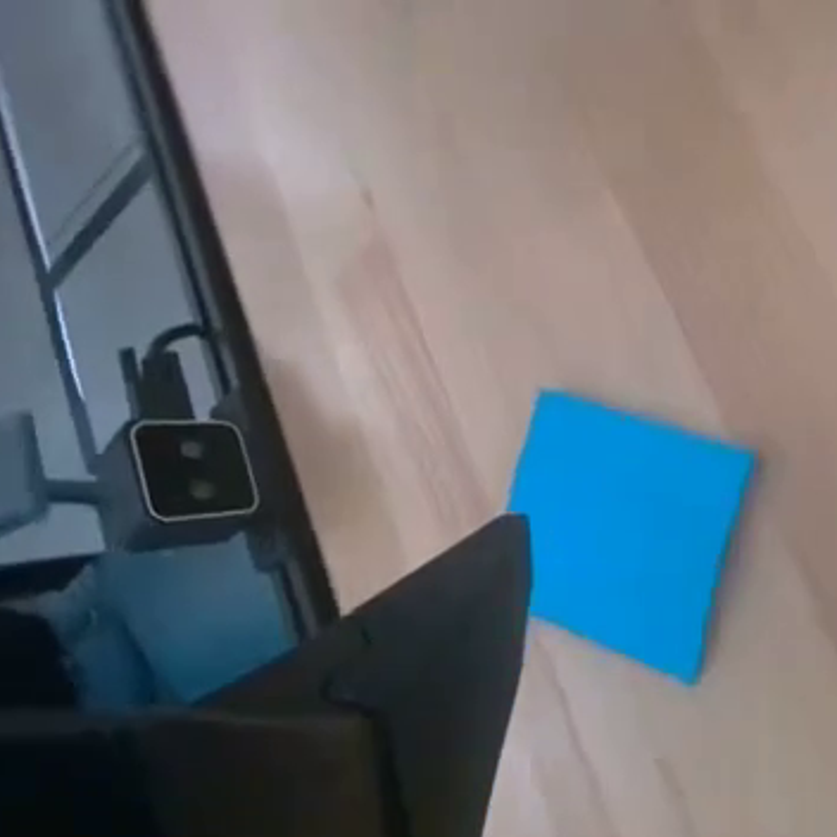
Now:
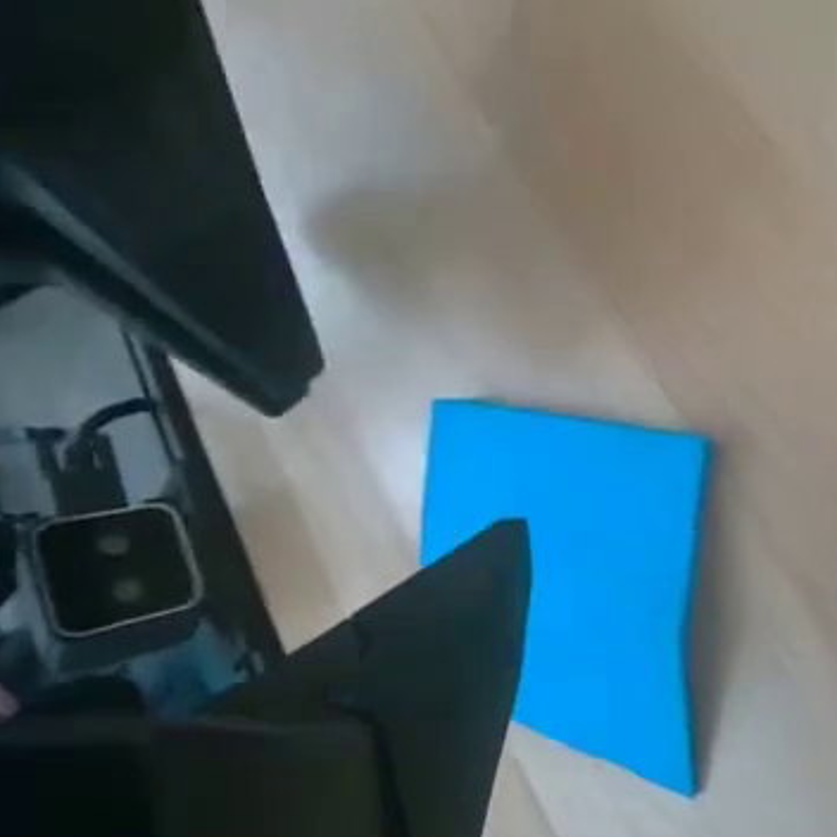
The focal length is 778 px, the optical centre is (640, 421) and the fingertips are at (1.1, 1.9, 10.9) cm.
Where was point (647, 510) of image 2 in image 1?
[703, 493]
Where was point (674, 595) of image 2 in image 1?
[712, 552]
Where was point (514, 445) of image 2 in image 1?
[605, 435]
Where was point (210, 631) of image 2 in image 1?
[255, 536]
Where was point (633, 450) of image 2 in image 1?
[693, 452]
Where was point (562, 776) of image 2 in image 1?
[585, 662]
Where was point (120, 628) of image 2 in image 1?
[196, 520]
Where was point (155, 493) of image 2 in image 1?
[214, 411]
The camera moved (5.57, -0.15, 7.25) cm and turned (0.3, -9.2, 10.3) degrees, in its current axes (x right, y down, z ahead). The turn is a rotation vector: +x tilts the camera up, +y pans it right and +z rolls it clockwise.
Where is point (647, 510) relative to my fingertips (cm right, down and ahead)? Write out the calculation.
Match in image 1: (703, 493)
Lens distortion: small
With the camera's turn undone = (703, 493) rotated by (-0.3, 9.2, -10.3) degrees = (844, 475)
Disparity in x = 844 - 647 = 197 px
Pixels from centre = 844 - 640 = 204 px
Depth = (focal length * move right - pixels from centre * move ahead) / disparity = (778 * 5.57 - 204 * 7.25) / 197 = (4333.46 - 1479) / 197 = 2854.46 / 197 = 14.5 cm
Right of the camera = (x - centre x) * depth / focal length = (647 - 640) * 14.5 / 778 = 0.1 cm
Down from the camera = (y - centre y) * depth / focal length = (510 - 421) * 14.5 / 778 = 1.7 cm
Offset = (right, down, depth) - fingertips = (0.1, 1.7, 14.5) - (1.1, 1.9, 10.9) = (-1.0, -0.2, 3.6) cm
Between the fingers? no
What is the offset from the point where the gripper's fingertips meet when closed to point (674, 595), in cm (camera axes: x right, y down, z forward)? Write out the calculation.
Match in image 1: (712, 552)
Lens distortion: small
With the camera's turn undone = (712, 552) rotated by (-0.3, 9.2, -10.3) degrees = (864, 533)
Disparity in x = 864 - 674 = 190 px
Pixels from centre = 864 - 640 = 224 px
Depth = (focal length * move right - pixels from centre * move ahead) / disparity = (778 * 5.57 - 224 * 7.25) / 190 = (4333.46 - 1624) / 190 = 2709.46 / 190 = 14.3 cm
Right of the camera = (x - centre x) * depth / focal length = (674 - 640) * 14.3 / 778 = 0.6 cm
Down from the camera = (y - centre y) * depth / focal length = (595 - 421) * 14.3 / 778 = 3.2 cm
Offset = (right, down, depth) - fingertips = (0.6, 3.2, 14.3) - (1.1, 1.9, 10.9) = (-0.5, 1.3, 3.4) cm
Between the fingers? no
